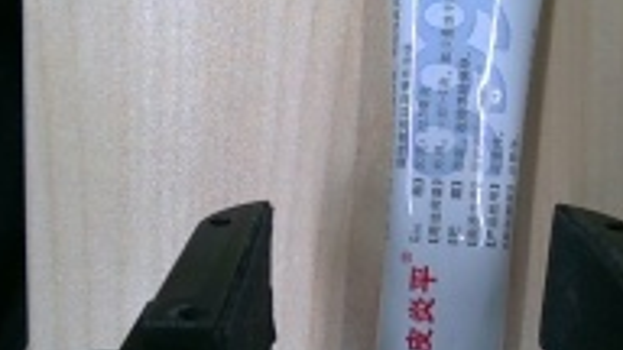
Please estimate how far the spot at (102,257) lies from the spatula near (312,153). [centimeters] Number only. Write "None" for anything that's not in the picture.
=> None
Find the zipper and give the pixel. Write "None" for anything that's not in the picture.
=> None
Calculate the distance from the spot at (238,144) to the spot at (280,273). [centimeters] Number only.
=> 2.6
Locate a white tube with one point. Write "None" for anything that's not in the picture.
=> (459,140)
